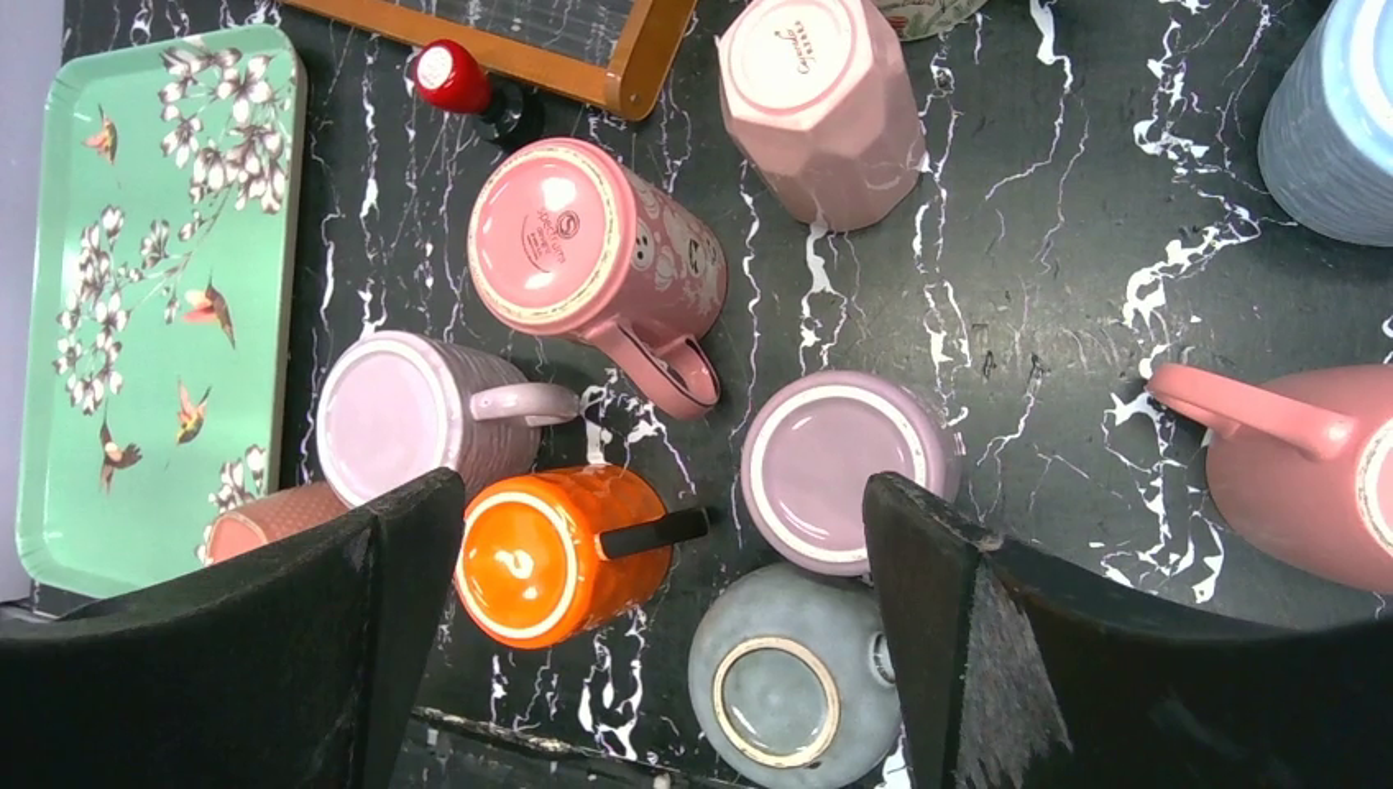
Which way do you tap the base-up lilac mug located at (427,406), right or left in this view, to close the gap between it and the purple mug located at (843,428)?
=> right
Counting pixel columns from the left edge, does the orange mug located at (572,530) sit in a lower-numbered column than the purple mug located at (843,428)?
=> yes
